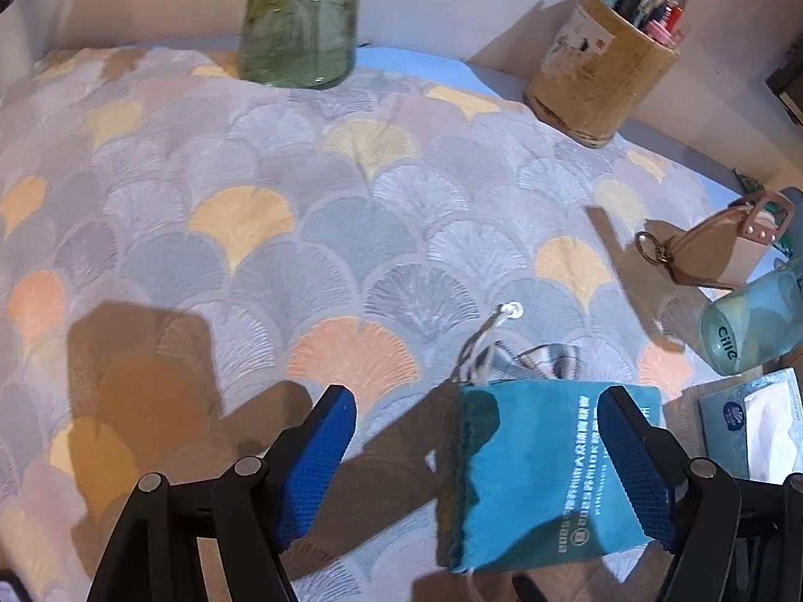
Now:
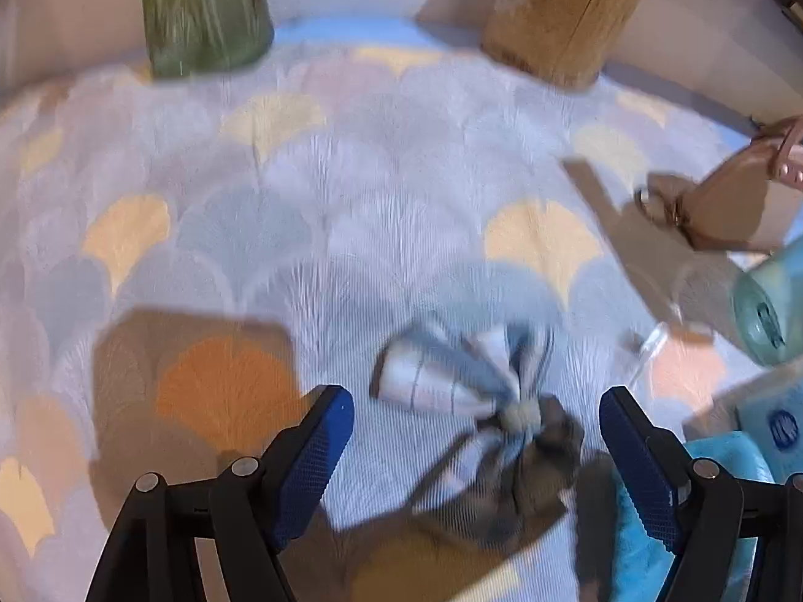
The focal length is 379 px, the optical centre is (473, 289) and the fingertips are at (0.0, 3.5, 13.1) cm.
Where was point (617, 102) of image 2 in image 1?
[628, 157]
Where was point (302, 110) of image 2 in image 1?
[396, 139]
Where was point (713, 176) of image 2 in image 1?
[695, 230]
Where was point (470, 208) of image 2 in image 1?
[525, 238]
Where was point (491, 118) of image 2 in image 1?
[537, 168]
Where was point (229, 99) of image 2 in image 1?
[330, 115]
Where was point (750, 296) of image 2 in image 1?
[714, 321]
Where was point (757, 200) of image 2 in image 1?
[726, 251]
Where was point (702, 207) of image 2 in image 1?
[684, 252]
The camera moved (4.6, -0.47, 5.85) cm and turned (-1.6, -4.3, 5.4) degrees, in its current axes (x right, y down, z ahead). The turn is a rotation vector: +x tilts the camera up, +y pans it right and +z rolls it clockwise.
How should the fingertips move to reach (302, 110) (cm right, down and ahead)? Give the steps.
In image 1: (396, 139)
Lens distortion: too large to triangulate
Depth by eye ≈ 16.1 cm
Right of the camera ≈ -8.6 cm
Down from the camera ≈ -9.0 cm
Offset = (right, down, depth) - fingertips = (-8.6, -9.0, 16.1) - (0.0, 3.5, 13.1) = (-8.6, -12.5, 3.0) cm
Would closing now pinch that exact spot? no
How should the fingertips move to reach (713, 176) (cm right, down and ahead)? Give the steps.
In image 1: (695, 230)
Lens distortion: too large to triangulate
Depth by eye ≈ 16.6 cm
Right of the camera ≈ 12.8 cm
Down from the camera ≈ -6.1 cm
Offset = (right, down, depth) - fingertips = (12.8, -6.1, 16.6) - (0.0, 3.5, 13.1) = (12.8, -9.6, 3.5) cm
Would closing now pinch that exact spot? no
